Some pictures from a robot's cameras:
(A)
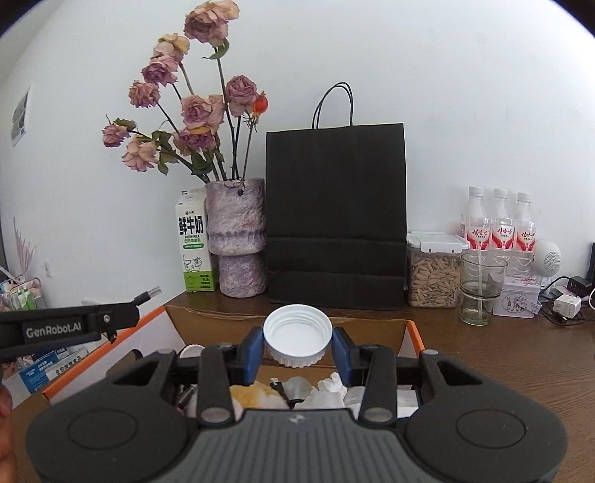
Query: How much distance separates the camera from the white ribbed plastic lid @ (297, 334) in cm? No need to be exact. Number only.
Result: 14
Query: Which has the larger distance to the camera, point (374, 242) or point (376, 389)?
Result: point (374, 242)
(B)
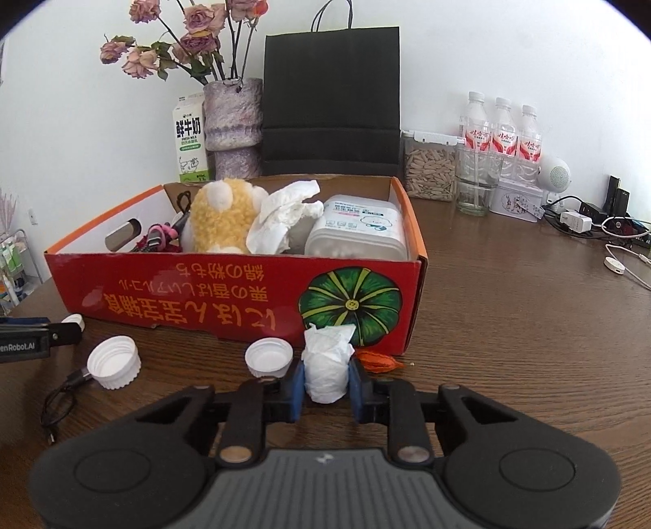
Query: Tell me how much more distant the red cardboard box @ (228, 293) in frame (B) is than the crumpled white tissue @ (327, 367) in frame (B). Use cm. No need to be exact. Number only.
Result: 5
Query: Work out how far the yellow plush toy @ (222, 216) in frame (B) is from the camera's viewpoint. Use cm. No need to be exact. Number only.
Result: 19
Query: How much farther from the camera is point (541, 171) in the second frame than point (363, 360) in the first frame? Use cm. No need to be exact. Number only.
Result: 39
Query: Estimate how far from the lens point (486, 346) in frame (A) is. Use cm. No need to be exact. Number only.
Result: 33
